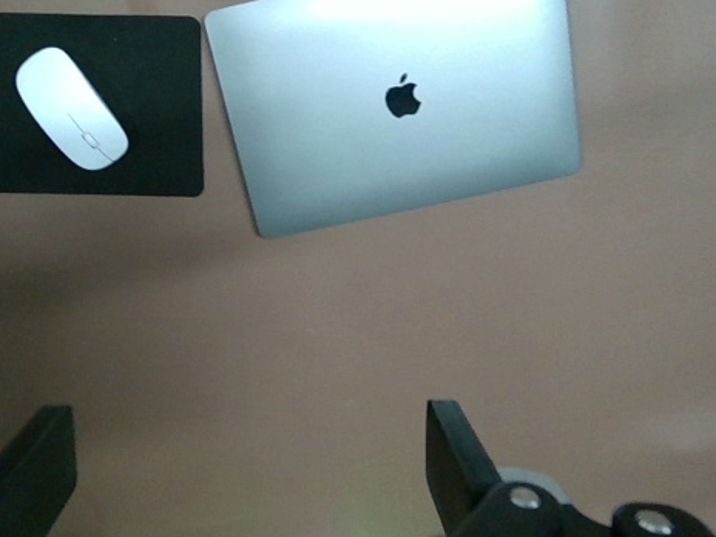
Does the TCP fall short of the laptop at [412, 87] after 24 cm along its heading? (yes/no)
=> yes
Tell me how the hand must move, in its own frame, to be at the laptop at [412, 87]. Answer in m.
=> right 0.116 m, then up 0.121 m, then forward 0.374 m
